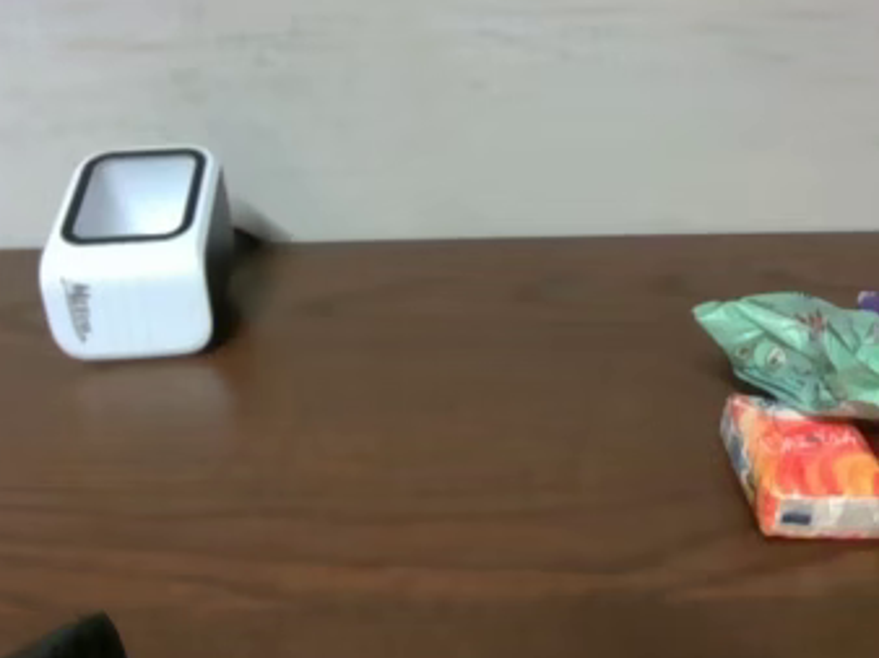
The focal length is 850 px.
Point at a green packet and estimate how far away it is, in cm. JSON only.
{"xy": [815, 352], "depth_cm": 37.7}
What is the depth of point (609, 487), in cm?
37.6
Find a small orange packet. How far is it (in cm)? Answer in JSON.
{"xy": [815, 482], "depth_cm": 33.6}
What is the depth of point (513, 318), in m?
0.511
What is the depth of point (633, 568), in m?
0.334
